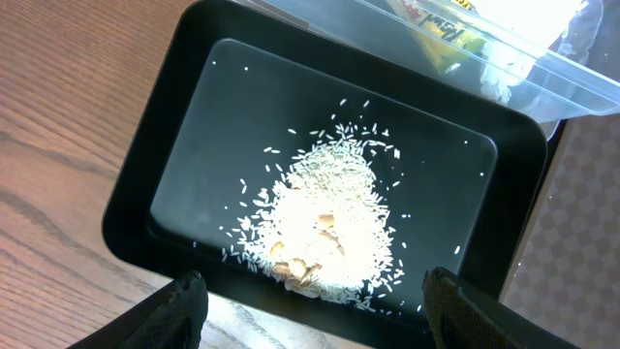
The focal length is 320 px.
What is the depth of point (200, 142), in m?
0.244
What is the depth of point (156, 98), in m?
0.210
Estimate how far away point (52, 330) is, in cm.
23.8
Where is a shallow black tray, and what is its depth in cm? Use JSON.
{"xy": [235, 106], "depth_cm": 24.6}
